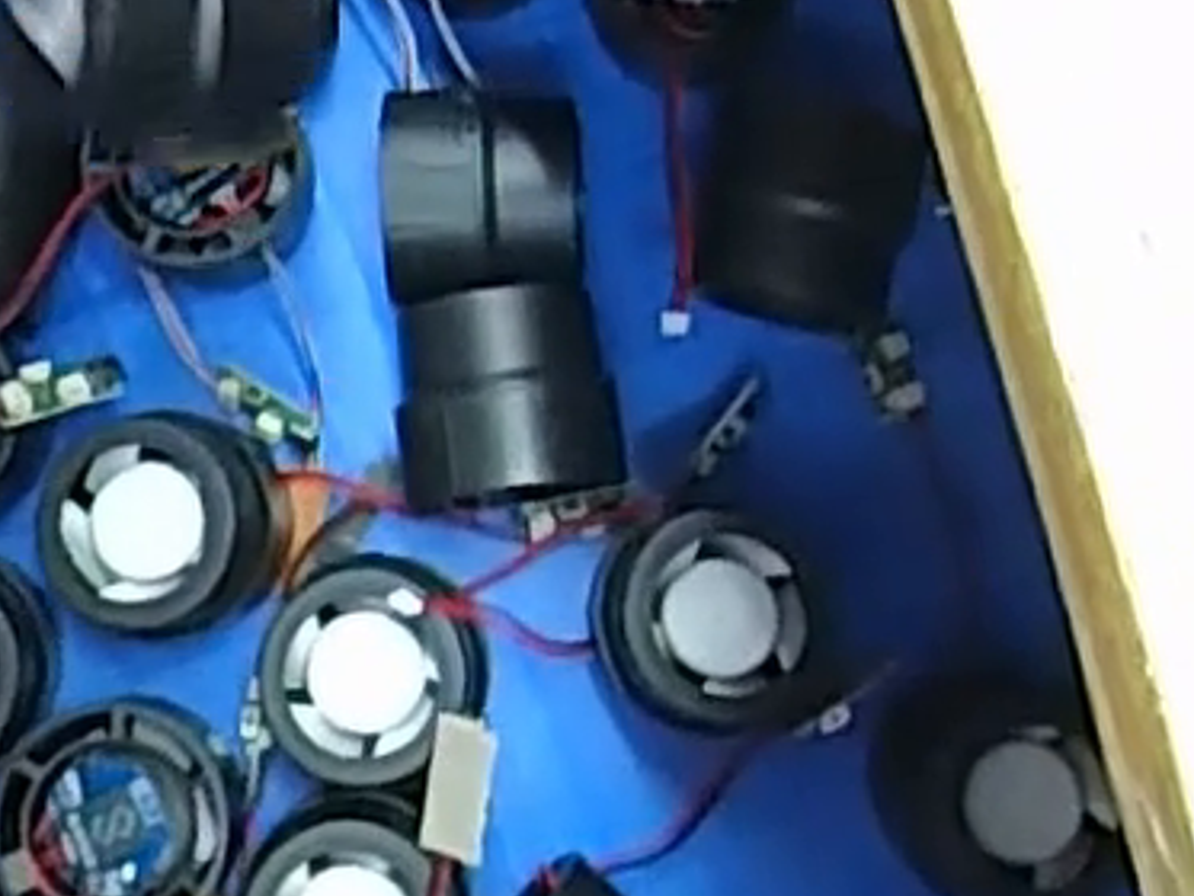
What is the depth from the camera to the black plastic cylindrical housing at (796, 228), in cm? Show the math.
Edges: (818, 86), (818, 339)
Actual size across the line of sight ≈ 6.2 cm
Apparent size = 339 - 86 = 253 px
Focal length ≈ 1940 px
Depth = focal length × actual size / apparent size = 1940 × 6.2 / 253 = 47.5 cm
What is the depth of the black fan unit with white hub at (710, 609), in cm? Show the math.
Edges: (592, 626), (822, 627)
Actual size across the line of sight ≈ 5.4 cm
Apparent size = √((822 - 592)² + (627 - 626)²) = 230 px
Depth = focal length × actual size / apparent size = 1940 × 5.4 / 230 = 45.5 cm
